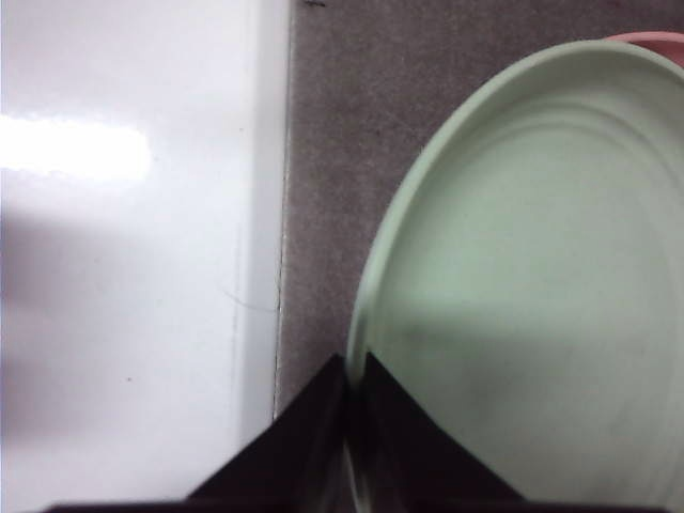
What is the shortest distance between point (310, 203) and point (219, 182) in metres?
0.037

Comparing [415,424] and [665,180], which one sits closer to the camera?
[415,424]

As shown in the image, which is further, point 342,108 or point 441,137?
point 342,108

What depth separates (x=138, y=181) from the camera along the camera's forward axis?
0.603 feet

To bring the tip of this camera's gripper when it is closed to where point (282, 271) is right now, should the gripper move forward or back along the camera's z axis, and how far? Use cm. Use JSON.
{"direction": "forward", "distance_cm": 7.1}

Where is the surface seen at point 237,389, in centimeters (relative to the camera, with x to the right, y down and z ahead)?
(-4.5, 5.3, 19.1)

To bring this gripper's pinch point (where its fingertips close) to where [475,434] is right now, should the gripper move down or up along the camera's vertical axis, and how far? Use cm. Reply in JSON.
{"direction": "down", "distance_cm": 2.9}

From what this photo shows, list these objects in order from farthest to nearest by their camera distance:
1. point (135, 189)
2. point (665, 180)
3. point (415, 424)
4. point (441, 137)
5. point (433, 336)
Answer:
point (135, 189), point (665, 180), point (433, 336), point (441, 137), point (415, 424)

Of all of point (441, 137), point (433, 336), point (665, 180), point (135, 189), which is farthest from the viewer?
point (135, 189)

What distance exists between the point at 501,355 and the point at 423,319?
3.7 centimetres

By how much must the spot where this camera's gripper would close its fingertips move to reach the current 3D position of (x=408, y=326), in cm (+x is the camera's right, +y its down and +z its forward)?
(1.5, -1.0, 0.9)

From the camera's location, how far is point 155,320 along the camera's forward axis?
0.185 m

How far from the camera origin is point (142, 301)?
0.184 metres

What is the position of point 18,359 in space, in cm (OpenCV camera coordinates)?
(-12.1, 3.8, 17.6)

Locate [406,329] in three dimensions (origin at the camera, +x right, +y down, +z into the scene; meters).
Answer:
(0.015, 0.021, 0.132)

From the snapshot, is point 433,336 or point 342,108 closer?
point 433,336

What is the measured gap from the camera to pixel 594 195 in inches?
6.00

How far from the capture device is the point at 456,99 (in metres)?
0.208

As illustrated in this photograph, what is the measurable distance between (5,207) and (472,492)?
7.31 inches

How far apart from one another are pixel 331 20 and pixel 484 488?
0.185m

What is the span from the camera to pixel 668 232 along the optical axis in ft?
0.563

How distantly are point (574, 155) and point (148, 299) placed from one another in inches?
6.17

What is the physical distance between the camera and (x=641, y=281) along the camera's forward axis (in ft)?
0.570

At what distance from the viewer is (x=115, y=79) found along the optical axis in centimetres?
18.2

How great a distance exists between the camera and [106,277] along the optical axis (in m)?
0.182

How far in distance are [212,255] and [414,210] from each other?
3.82 inches

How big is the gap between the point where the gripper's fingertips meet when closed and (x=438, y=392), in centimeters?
3.2
